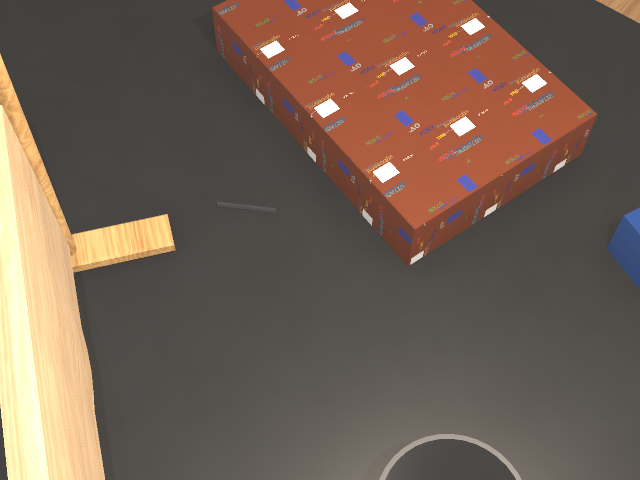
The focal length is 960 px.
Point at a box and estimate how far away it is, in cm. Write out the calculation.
Position in the image: (407, 106)
Opposite edges: (311, 156), (479, 7)
Size in pixels = √((479 - 311)² + (156 - 7)²) = 225 px
Real size ≈ 19.6 cm
Depth = focal length · real size / size in pixels = 960 · 19.6 / 225 = 83.6 cm
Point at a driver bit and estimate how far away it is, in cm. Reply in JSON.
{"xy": [246, 207], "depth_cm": 77.8}
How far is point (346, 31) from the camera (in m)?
0.810
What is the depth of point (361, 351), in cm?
71.7
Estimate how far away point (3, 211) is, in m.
0.471
